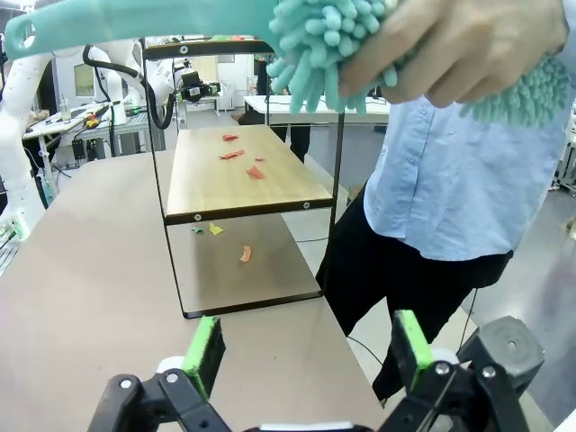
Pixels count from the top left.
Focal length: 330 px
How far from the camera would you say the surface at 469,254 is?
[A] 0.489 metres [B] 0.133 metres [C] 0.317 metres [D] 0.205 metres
A
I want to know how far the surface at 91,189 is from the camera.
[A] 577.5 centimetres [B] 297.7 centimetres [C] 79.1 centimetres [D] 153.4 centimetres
C
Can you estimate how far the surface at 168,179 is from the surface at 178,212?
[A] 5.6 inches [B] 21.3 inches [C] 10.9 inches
B
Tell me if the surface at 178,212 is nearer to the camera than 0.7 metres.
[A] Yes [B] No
A
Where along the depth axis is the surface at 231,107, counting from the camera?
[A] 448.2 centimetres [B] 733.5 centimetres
A
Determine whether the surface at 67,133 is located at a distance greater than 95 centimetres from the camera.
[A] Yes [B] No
A
